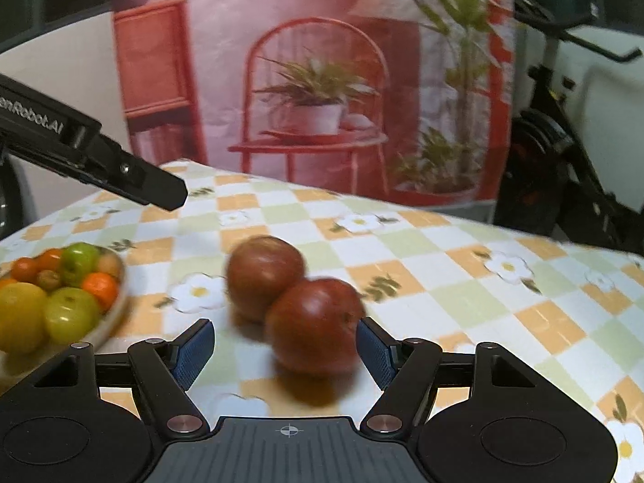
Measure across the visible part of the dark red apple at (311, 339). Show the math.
True span ≈ 5.7 cm
Opposite edges: (307, 373), (320, 279)
Span in pixels = √((320 - 307)² + (373 - 279)²) = 95 px
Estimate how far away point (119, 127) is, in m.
1.070
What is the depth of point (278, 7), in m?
0.725
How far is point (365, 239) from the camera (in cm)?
36.3
